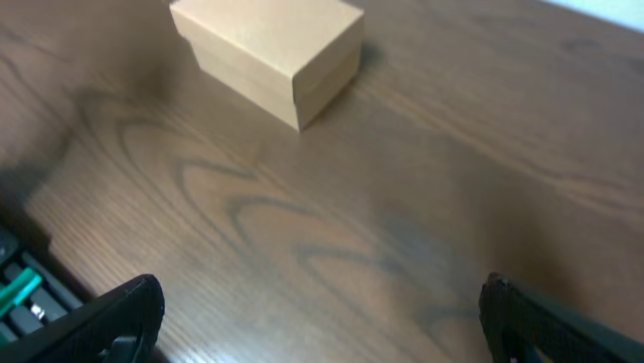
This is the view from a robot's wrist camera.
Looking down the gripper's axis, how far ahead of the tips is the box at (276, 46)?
Around 30.7 cm forward.
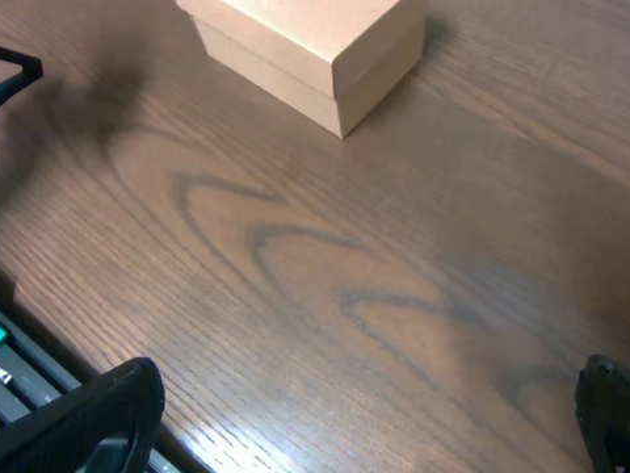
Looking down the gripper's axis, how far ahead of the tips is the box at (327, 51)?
Around 27.8 cm forward.
